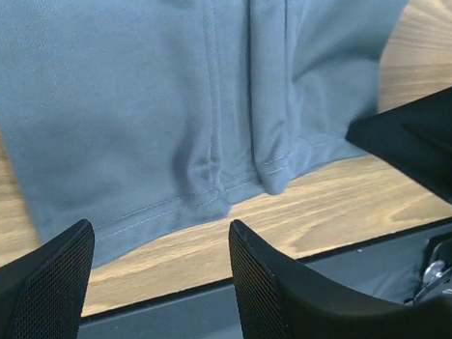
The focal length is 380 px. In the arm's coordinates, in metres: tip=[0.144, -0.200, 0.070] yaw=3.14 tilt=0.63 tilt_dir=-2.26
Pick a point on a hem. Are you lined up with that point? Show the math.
Hem: at (153, 211)
Going straight down, the gripper lands at: (114, 177)
Error right in the picture ≈ 0.020 m
Error up in the picture ≈ -0.023 m
Picture right, in the arm's axes = (cos(yaw), sin(yaw)) = (cos(3.14), sin(3.14)) = (-1.000, 0.002)
Picture up, in the arm's axes = (-sin(yaw), cos(yaw)) = (-0.002, -1.000)
Move = error right × picture right + error up × picture up = 0.020 × (-1.000, 0.002) + (-0.023) × (-0.002, -1.000) = (-0.020, 0.023) m
New position = tip + move = (0.144, -0.200) + (-0.020, 0.023) = (0.124, -0.177) m
Length of the move = √((-0.020)² + 0.023²) = 0.030 m
Lined up (within 0.02 m)? 0.030 ≥ 0.02, so no
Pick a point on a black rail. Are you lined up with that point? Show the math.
Black rail: at (191, 325)
Going straight down, the gripper lands at: (114, 177)
Error right in the picture ≈ 0.049 m
Error up in the picture ≈ -0.125 m
Picture right, in the arm's axes = (cos(yaw), sin(yaw)) = (cos(3.14), sin(3.14)) = (-1.000, 0.002)
Picture up, in the arm's axes = (-sin(yaw), cos(yaw)) = (-0.002, -1.000)
Move = error right × picture right + error up × picture up = 0.049 × (-1.000, 0.002) + (-0.125) × (-0.002, -1.000) = (-0.049, 0.125) m
New position = tip + move = (0.144, -0.200) + (-0.049, 0.125) = (0.095, -0.075) m
Length of the move = √((-0.049)² + 0.125²) = 0.134 m
Lined up (within 0.02 m)? 0.134 ≥ 0.02, so no
